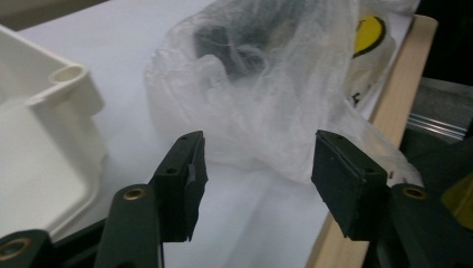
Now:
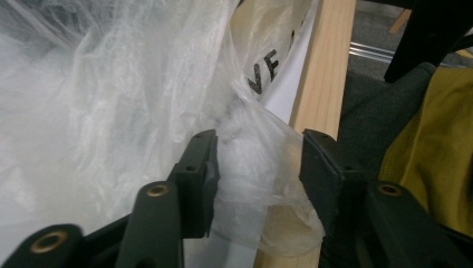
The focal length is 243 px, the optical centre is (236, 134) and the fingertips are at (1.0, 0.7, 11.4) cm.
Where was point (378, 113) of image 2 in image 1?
[441, 162]
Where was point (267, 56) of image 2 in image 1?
[354, 95]
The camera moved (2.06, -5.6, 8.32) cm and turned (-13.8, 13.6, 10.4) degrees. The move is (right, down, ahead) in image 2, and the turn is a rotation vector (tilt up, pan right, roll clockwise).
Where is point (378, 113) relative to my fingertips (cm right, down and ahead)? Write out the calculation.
Same point in image 1: (441, 162)
Lens distortion: small
Corrected for the turn = (441, 162) rotated by (13.8, -13.6, -10.4) degrees = (357, 76)
Shift in y = 76 - 113 = -37 px
Pixels from centre = 76 - 134 = -58 px
Depth = (focal length * move down - pixels from centre * move ahead) / shift = (243 * (-5.6) - (-58) * 8.32) / (-37) = (-1360.8 - (-482.56)) / (-37) = -878.24 / (-37) = 23.7 cm
Right of the camera: about 14.0 cm
Down from the camera: about -2.1 cm
Offset = (right, down, depth) - fingertips = (14.0, -2.1, 23.7) - (1.0, 0.7, 11.4) = (13.0, -2.8, 12.3) cm
Is that point where the fingertips would close? no
